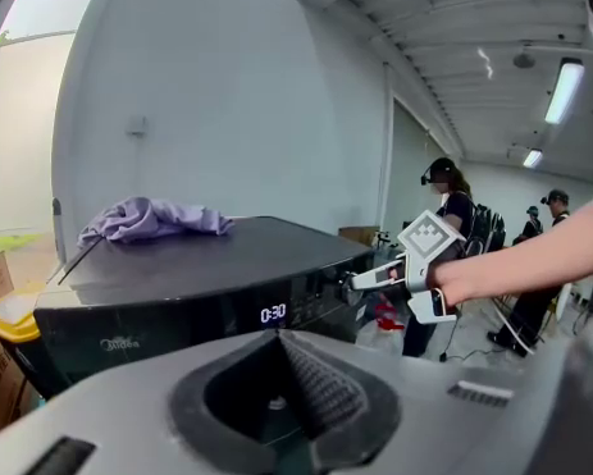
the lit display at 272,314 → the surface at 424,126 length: 383.2 cm
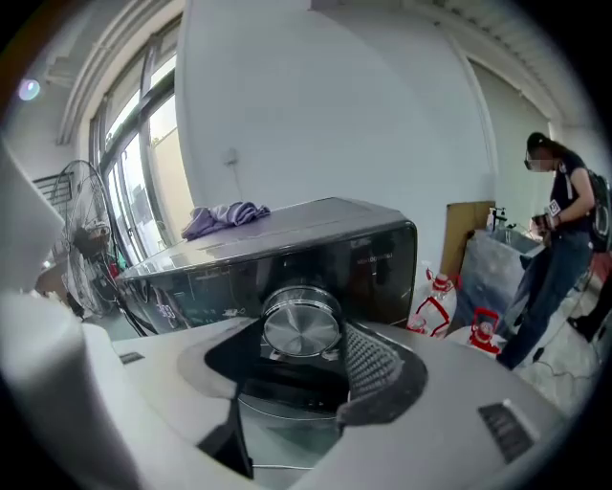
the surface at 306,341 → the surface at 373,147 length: 91.2 cm
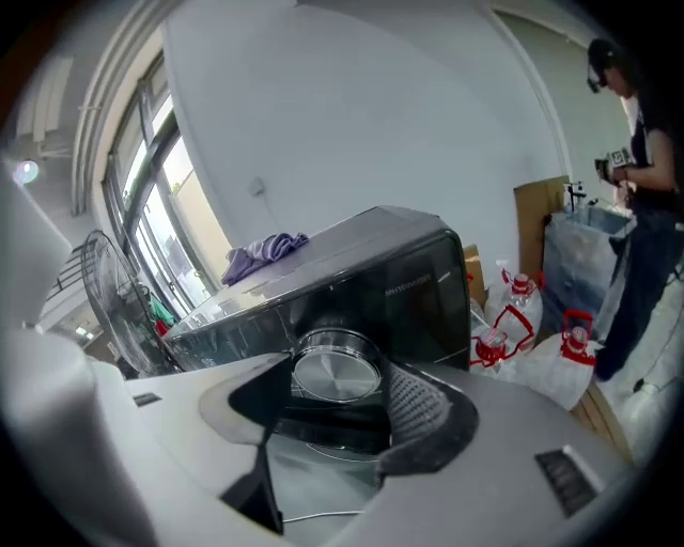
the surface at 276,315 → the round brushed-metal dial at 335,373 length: 5.5 cm
